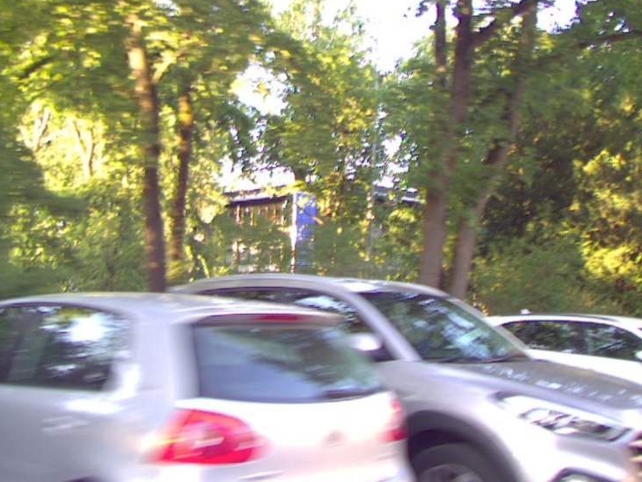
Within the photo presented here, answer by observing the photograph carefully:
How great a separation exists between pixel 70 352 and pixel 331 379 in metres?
1.29

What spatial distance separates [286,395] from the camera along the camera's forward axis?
372cm

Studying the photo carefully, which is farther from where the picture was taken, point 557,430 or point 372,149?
point 372,149

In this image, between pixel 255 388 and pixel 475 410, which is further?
pixel 475 410

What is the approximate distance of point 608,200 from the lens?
807 inches

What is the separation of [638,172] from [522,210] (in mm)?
4135

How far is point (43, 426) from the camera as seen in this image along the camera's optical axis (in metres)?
3.97

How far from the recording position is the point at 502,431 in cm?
497

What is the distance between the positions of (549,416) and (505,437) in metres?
0.28

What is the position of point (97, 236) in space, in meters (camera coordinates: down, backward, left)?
(-0.16, -31.04, 8.23)

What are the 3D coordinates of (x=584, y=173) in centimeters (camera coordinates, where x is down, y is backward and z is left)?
(-150, -2259, -628)

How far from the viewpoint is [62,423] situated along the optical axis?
385 centimetres

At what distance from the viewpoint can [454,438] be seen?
16.8 ft

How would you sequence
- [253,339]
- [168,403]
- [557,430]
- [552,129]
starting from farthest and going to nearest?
[552,129], [557,430], [253,339], [168,403]

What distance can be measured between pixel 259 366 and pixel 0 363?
1411 millimetres

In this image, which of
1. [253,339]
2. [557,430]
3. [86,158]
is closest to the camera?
[253,339]

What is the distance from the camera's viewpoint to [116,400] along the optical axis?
145 inches

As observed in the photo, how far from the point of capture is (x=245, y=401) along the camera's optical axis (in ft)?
11.7

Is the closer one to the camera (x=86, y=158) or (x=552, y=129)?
(x=552, y=129)

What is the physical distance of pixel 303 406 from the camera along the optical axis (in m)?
3.73

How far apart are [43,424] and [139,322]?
2.38 feet

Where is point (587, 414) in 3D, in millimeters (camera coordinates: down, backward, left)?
(912, -4881, -1412)

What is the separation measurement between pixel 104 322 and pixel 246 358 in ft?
2.45
